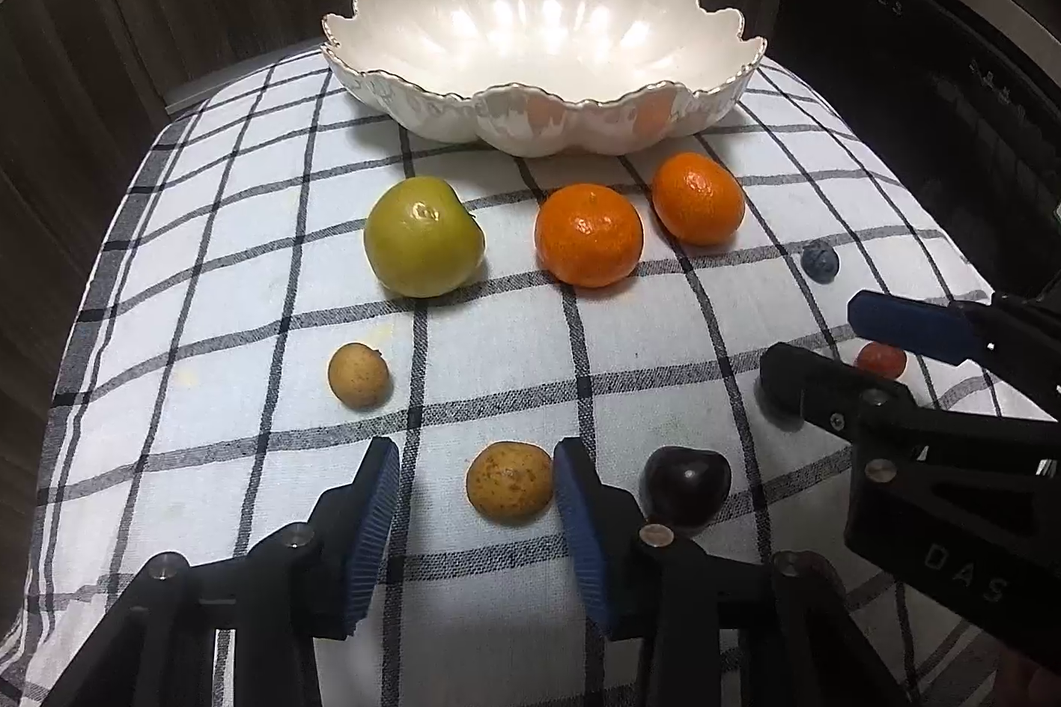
Query: Please say whether the blueberry appears left or right of the cloth @ (218, 272) in the photo.
Result: right
Query: Camera-relative depth: does the white scalloped bowl @ (540, 49) move closer or farther to get to the blueberry?
Result: closer
Query: Moving the cloth @ (218, 272) horizontally to reach the speckled brown fruit @ (510, 483): right or left?
Result: right
Query: Does the blueberry appear to the left or to the right of the green apple in the frame?
Result: right
Query: When the cloth @ (218, 272) is moved over to the speckled brown fruit @ (510, 483), does it end up farther from the camera or closer to it?
Result: closer
Query: Along the horizontal axis of the image, is the white scalloped bowl @ (540, 49) left or right of the cloth @ (218, 272)?
Result: right
